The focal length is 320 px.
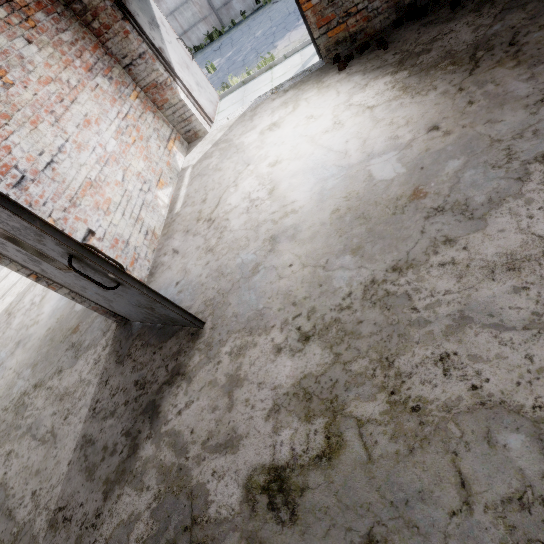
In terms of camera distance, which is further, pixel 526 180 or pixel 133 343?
pixel 133 343

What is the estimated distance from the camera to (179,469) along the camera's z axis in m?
2.48

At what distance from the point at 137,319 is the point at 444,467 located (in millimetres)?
3166

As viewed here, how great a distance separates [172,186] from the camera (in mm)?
5347

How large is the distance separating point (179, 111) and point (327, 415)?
563 centimetres

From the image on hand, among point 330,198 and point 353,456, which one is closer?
point 353,456

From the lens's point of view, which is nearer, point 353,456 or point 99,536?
point 353,456

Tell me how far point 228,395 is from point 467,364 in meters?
1.72

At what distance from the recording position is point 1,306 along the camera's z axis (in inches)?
256

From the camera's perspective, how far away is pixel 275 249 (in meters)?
3.24

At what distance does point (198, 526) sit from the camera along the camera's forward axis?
2182mm

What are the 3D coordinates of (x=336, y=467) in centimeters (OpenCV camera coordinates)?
(39, 115, 192)

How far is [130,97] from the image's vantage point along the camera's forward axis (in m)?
5.12

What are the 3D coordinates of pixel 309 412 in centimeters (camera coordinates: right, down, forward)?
(26, 94, 218)

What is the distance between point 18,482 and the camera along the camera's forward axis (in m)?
3.38

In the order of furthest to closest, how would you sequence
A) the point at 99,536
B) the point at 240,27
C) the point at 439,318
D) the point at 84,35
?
the point at 240,27
the point at 84,35
the point at 99,536
the point at 439,318

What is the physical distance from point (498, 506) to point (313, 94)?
497 centimetres

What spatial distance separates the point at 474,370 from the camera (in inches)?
70.4

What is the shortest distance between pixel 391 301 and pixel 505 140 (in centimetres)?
168

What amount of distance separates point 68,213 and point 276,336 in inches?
105

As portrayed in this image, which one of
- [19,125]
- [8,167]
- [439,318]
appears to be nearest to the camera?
[439,318]

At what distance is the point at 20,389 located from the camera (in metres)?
4.36

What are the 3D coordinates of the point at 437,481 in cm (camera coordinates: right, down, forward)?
(85, 106, 163)
